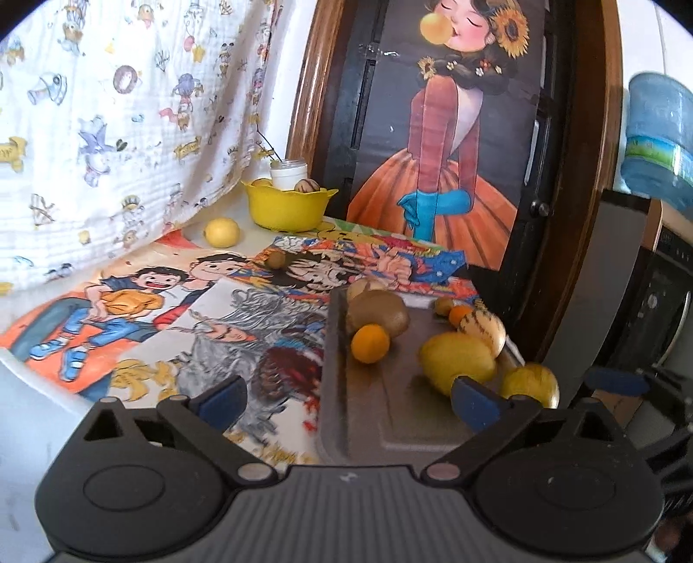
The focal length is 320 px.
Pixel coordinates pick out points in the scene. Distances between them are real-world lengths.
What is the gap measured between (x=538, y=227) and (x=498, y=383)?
100.2 cm

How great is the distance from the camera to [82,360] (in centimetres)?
18.5

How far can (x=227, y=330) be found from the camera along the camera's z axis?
288 millimetres

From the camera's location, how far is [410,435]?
8.35 inches

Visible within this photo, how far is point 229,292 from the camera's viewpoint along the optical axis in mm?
358

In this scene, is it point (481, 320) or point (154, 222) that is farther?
point (154, 222)

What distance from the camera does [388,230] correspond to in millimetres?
1065

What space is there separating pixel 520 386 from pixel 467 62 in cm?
108.9

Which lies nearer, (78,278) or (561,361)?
(78,278)

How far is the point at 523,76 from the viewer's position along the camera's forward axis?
81.4 centimetres

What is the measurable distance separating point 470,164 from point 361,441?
3.354ft

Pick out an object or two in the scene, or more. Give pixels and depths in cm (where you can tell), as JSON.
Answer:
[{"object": "white cloth", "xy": [129, 121], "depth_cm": 25.2}, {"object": "dark door", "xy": [372, 143], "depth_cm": 95.1}, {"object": "blue water bottle", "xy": [658, 134]}, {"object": "bench", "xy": [27, 389]}]

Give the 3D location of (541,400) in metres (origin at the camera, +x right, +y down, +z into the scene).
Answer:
(0.145, 0.076, 0.203)

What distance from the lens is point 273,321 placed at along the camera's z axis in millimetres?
325

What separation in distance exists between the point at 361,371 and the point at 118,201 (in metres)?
0.320

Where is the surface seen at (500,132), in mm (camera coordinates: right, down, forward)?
(520, -577, 908)

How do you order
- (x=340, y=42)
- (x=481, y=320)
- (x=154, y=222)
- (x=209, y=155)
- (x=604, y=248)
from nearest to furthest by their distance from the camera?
(x=481, y=320) → (x=154, y=222) → (x=209, y=155) → (x=604, y=248) → (x=340, y=42)

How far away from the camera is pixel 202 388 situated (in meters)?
0.196
